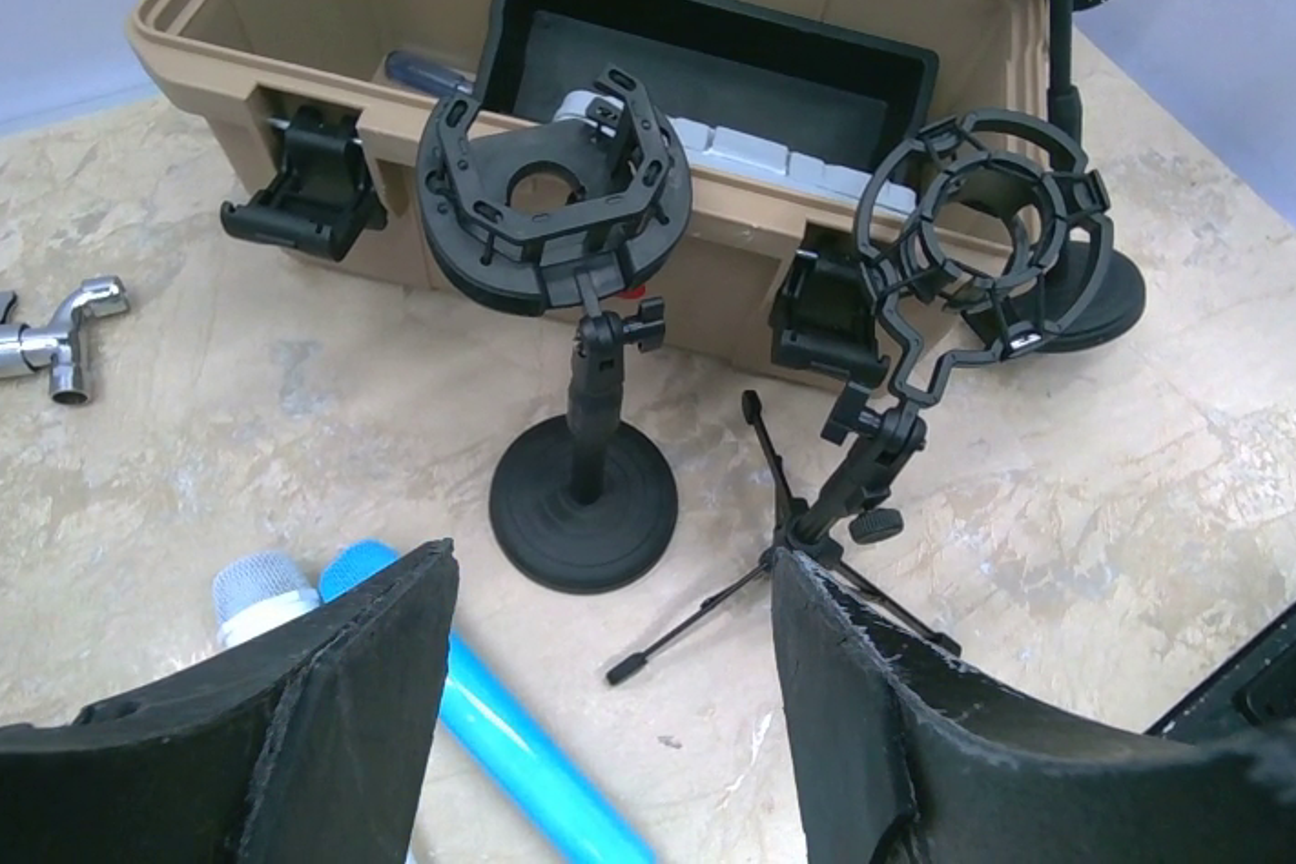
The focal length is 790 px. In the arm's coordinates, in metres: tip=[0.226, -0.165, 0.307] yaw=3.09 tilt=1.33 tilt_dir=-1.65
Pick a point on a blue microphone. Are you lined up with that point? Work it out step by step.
Blue microphone: at (487, 719)
Where the gripper would land if lowered vertically: (580, 744)
Offset right in the picture ≈ -0.046 m
Offset up in the picture ≈ 0.007 m
Picture right, in the arm's axes = (cos(yaw), sin(yaw)) = (cos(3.09), sin(3.09)) = (-0.999, 0.052)
Picture up, in the arm's axes = (-sin(yaw), cos(yaw)) = (-0.052, -0.999)
Move = offset right × picture right + offset up × picture up = -0.046 × (-0.999, 0.052) + 0.007 × (-0.052, -0.999) = (0.046, -0.009) m
Goal = tip + move = (0.226, -0.165) + (0.046, -0.009) = (0.272, -0.174) m
Length of the move = √(0.046² + (-0.009)²) = 0.047 m
Lined up (within 0.02 m)? 0.047 ≥ 0.02, so no
